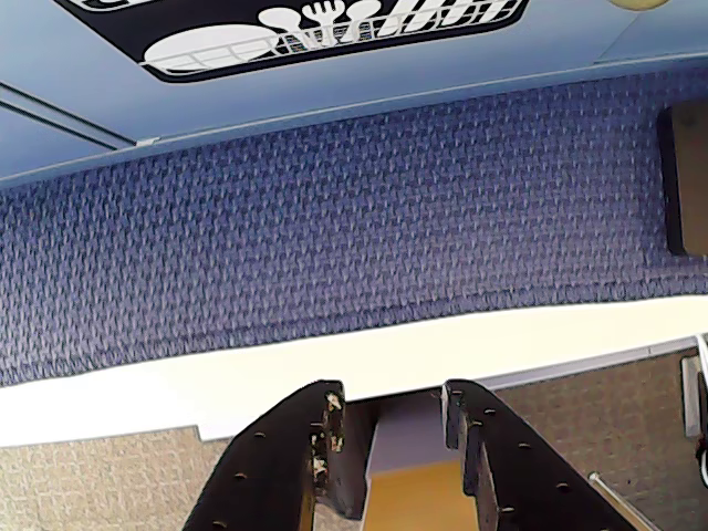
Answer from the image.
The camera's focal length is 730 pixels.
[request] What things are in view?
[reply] Blue woven mat, toy kitchen panel, black gripper fingers, dark block-like object
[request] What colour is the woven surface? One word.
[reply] Blue
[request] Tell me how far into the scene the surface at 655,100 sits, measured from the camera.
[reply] 12.1 in
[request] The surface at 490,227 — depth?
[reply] 12.4 in
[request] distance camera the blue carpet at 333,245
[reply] 12.5 in
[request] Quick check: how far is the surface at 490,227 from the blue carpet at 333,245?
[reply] 2.7 in
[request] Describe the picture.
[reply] A robot gripper with black fingers hangs over a pale surface and a blue woven mat, next to a blue panel printed with a dish rack and utensils.
